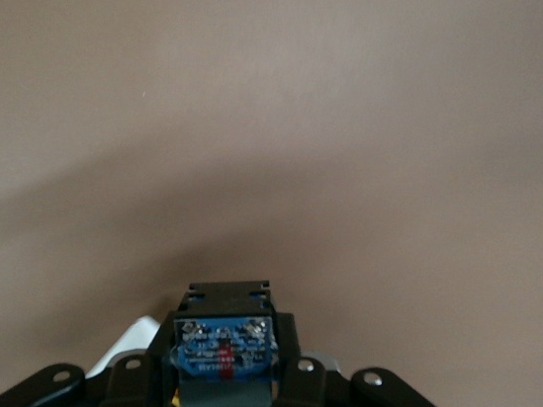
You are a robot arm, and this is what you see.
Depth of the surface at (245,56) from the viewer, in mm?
332 mm
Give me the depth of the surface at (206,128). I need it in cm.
34.4 cm
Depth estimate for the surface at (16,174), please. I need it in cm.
35.0 cm
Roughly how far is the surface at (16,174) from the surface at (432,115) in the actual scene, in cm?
38.8 cm
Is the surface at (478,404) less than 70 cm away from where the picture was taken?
yes
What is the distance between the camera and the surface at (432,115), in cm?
34.3 cm
